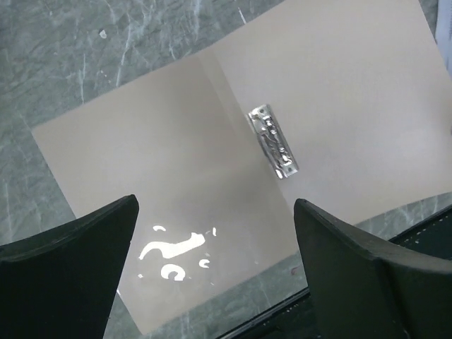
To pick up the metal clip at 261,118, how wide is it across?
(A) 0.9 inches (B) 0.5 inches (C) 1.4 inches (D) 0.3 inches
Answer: (C) 1.4 inches
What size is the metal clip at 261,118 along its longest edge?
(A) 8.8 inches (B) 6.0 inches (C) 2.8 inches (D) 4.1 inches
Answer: (D) 4.1 inches
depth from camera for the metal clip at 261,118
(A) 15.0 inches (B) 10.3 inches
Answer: (A) 15.0 inches
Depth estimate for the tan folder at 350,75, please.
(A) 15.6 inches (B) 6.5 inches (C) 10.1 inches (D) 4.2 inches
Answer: (A) 15.6 inches
